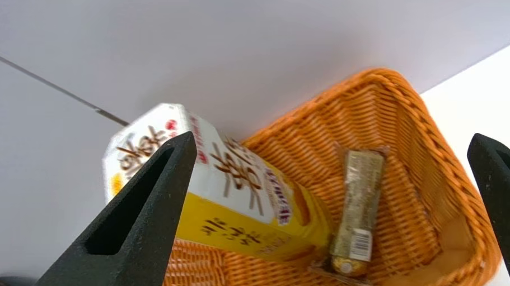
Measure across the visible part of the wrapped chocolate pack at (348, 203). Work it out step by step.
True size: about 11.6 cm
Endpoints: (340, 280), (355, 150)
Size in pixels = sqrt((355 - 340)^2 + (280 - 150)^2) = 131 px
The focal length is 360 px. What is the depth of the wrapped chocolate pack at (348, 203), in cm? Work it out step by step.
Depth = focal length * true size / size in pixels = 360 * 11.6 / 131 = 31.9 cm
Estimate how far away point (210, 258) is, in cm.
39.7
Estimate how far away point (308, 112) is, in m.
0.338
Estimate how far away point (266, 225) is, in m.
0.243
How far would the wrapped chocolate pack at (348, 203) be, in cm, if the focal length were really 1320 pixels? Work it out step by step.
Depth = focal length * true size / size in pixels = 1320 * 11.6 / 131 = 116.9 cm
